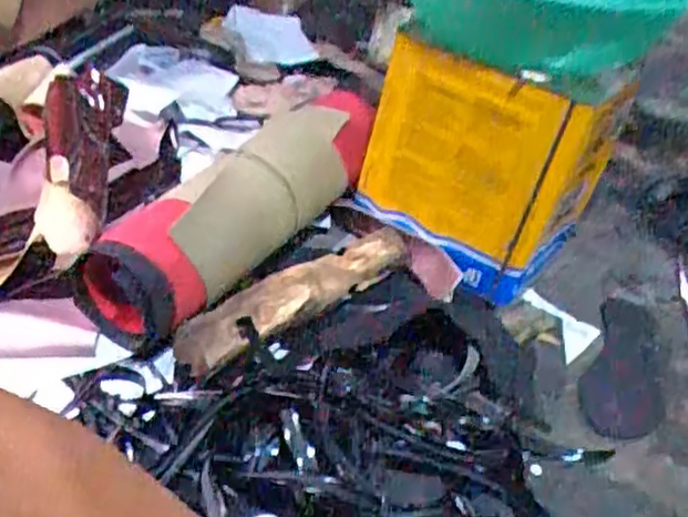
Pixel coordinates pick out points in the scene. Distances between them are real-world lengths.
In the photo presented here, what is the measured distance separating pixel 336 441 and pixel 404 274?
28.1 centimetres

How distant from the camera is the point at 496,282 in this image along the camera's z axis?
898mm

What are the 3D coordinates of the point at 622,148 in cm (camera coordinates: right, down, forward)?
(36.3, -14.4, 100.8)

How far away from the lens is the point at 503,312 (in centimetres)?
88.2

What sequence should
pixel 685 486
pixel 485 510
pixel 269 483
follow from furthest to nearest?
pixel 685 486 > pixel 485 510 > pixel 269 483

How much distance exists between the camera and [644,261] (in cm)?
106.8

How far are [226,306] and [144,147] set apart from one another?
1.175 ft

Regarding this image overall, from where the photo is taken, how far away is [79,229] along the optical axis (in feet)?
2.45

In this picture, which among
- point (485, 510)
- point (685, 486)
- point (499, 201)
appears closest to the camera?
point (485, 510)

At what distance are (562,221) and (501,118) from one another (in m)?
0.18

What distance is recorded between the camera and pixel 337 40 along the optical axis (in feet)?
4.38

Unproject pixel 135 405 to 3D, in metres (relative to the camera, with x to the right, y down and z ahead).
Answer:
(-0.189, 0.134, 0.670)

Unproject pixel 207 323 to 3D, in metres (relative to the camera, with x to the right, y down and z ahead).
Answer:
(-0.140, 0.066, 0.760)

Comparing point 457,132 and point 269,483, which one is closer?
point 269,483

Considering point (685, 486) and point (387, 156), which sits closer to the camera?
point (685, 486)

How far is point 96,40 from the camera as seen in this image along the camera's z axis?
3.688ft

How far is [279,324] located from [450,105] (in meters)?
0.31

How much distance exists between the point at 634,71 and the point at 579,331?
304 millimetres

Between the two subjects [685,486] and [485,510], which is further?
[685,486]

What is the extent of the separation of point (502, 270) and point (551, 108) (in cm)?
18.8

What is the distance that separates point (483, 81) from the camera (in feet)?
2.61

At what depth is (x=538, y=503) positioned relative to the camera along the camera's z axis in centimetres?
68.0

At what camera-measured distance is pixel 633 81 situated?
2.793 ft
